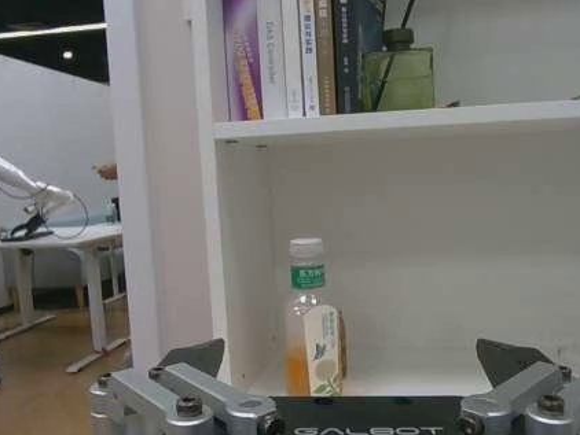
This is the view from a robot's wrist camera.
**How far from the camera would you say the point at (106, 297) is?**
~462.5 centimetres

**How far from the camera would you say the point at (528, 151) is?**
~77.9 centimetres

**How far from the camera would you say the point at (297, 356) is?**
~64.2 centimetres

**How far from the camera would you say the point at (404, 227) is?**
~83.0 centimetres

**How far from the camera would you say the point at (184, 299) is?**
~92.5 centimetres

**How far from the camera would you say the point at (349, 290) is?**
~85.8 centimetres

